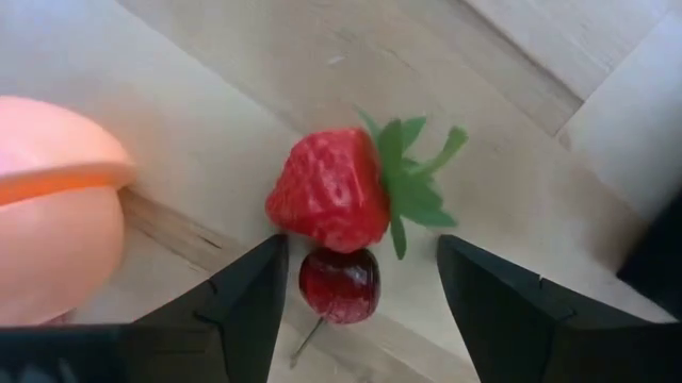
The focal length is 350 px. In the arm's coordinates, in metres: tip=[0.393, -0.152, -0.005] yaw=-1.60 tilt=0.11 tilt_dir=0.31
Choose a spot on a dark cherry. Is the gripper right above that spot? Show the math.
Dark cherry: at (340, 282)
Spot straight below the gripper: (372, 251)
Offset right in the image: about -0.010 m
Offset up in the image: about -0.005 m
Image right, in the arm's axes = (cos(yaw), sin(yaw)) = (cos(-1.60), sin(-1.60)) = (-0.029, -1.000)
Image up, in the arm's axes = (-sin(yaw), cos(yaw)) = (1.000, -0.029)
Move = offset right * image right + offset up * image up = -0.010 * (-0.029, -1.000) + (-0.005) * (1.000, -0.029) = (-0.005, 0.010) m
Goal = tip + move = (0.393, -0.152) + (-0.005, 0.010) = (0.388, -0.142) m
Distance to move = sqrt((-0.005)^2 + 0.010^2) = 0.011 m
Lined up (within 0.02 m)? 0.011 < 0.02, so yes
